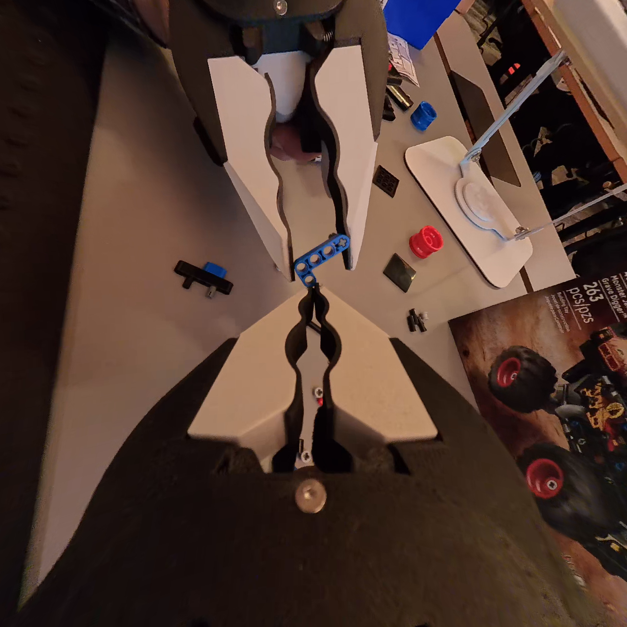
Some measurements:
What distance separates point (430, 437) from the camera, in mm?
64 mm.
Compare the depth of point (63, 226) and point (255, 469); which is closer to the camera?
Point (255, 469).
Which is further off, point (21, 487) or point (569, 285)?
Point (569, 285).
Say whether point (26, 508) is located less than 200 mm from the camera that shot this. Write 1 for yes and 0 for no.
1
